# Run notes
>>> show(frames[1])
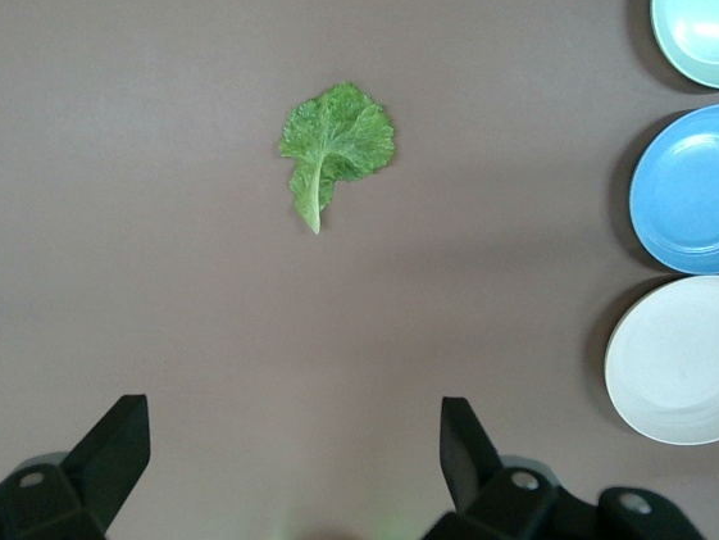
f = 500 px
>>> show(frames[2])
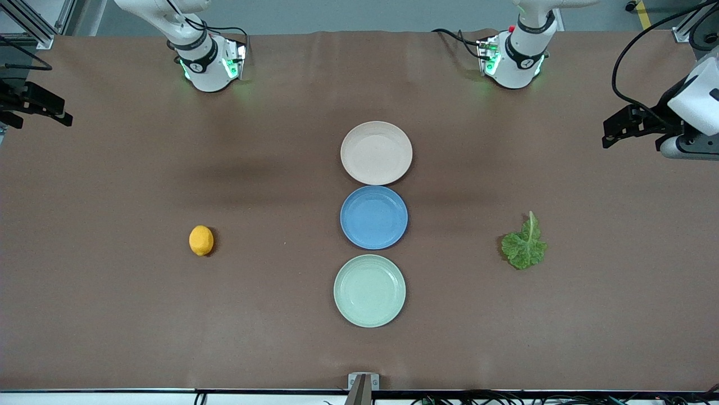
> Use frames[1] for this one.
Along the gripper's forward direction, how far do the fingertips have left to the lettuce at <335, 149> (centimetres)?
41.8 centimeters
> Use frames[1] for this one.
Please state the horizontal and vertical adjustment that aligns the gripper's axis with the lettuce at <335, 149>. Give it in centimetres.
Right by 2.0 centimeters; up by 12.7 centimeters
